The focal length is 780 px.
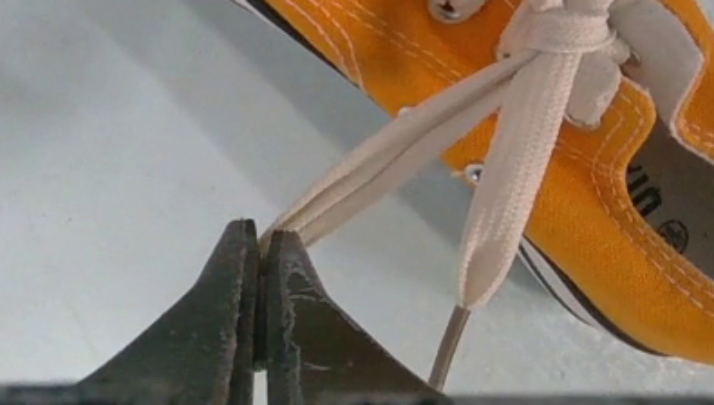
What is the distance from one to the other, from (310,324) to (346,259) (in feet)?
0.368

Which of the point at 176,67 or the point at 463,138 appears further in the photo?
the point at 176,67

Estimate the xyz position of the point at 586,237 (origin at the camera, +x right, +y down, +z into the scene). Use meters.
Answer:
(0.047, 0.007, 0.169)

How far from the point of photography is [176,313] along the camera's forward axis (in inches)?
3.90

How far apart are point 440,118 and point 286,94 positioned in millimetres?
55

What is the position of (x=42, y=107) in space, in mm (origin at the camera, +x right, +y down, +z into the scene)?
(-71, -21, 167)

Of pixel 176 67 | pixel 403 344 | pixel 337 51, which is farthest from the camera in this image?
pixel 403 344

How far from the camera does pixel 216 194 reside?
0.189 meters

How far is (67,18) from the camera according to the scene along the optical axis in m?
0.164

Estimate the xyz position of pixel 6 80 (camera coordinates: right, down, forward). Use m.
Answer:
(-0.077, -0.027, 0.162)

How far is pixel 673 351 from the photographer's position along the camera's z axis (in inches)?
7.50

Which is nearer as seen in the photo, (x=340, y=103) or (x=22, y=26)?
(x=22, y=26)

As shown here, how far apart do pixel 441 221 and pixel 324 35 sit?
3.21 inches

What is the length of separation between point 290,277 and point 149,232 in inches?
3.24

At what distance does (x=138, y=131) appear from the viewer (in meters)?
0.177

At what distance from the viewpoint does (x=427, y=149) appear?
149 millimetres

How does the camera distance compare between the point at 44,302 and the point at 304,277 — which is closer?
the point at 304,277

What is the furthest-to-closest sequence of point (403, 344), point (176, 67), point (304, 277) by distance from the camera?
1. point (403, 344)
2. point (176, 67)
3. point (304, 277)

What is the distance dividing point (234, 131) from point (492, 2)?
2.70 inches

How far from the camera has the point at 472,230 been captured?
0.479 ft

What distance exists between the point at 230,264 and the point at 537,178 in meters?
0.059

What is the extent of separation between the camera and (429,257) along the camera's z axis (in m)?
0.219

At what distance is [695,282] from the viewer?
0.577 feet
